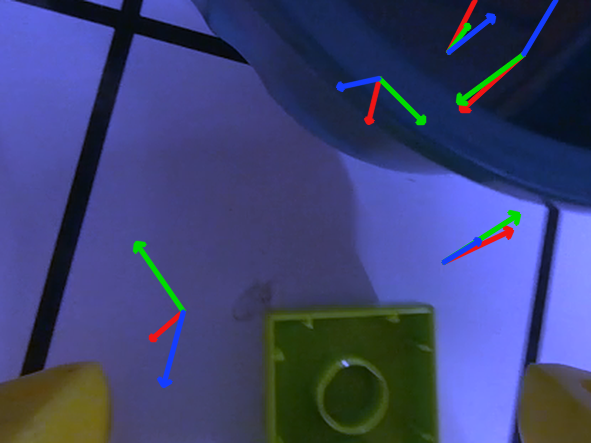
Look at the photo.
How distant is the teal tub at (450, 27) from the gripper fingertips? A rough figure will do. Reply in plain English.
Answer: The distance separating the teal tub at (450, 27) from the fingertips is 80 millimetres.
